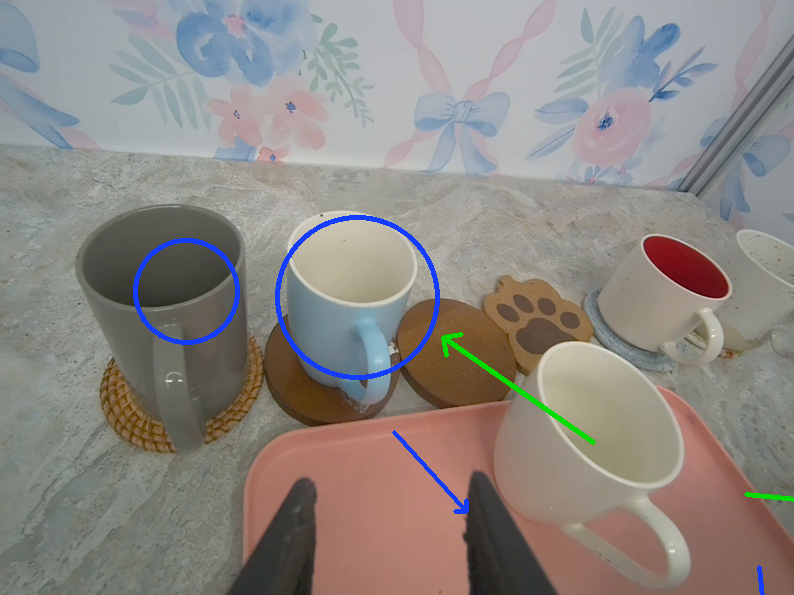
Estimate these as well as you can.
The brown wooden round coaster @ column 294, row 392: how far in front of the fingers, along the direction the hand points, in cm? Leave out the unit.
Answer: 16.3
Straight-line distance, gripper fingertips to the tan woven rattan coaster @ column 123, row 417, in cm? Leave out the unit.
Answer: 24.4
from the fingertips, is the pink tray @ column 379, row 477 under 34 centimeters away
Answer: yes
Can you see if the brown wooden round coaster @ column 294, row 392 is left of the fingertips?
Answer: yes
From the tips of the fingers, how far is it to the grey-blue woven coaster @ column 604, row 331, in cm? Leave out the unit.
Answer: 39.1
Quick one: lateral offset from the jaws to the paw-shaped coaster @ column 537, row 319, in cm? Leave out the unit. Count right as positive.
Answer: +16.1
